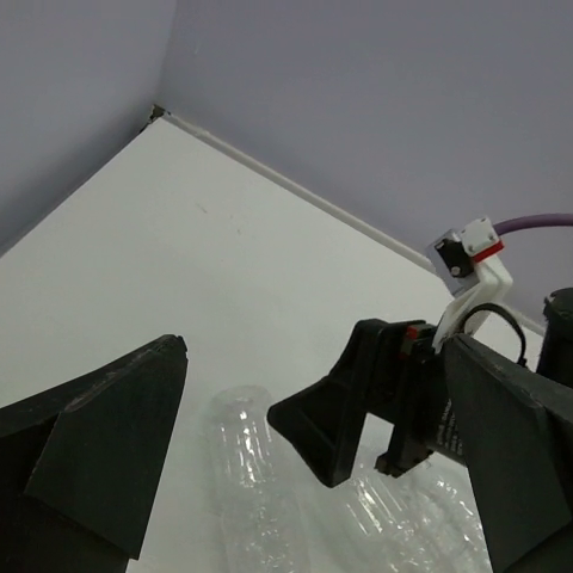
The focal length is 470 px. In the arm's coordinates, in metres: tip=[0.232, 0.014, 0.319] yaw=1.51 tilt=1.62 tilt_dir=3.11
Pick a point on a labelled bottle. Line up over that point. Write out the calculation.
Labelled bottle: pixel (260, 516)
Going straight down, the gripper lands at: (139, 557)
Offset right in the picture ≈ 0.095 m
Offset up in the picture ≈ 0.043 m
Picture right, in the arm's axes = (cos(yaw), sin(yaw)) = (cos(1.51), sin(1.51)) = (0.061, 0.998)
Picture up, in the arm's axes = (-sin(yaw), cos(yaw)) = (-0.998, 0.061)
Move = offset right × picture right + offset up × picture up = 0.095 × (0.061, 0.998) + 0.043 × (-0.998, 0.061) = (-0.037, 0.097) m
New position = tip + move = (0.232, 0.014) + (-0.037, 0.097) = (0.195, 0.111) m
Distance to move = √((-0.037)² + 0.097²) = 0.104 m
Lined up already (within 0.02 m)? 0.104 ≥ 0.02, so no
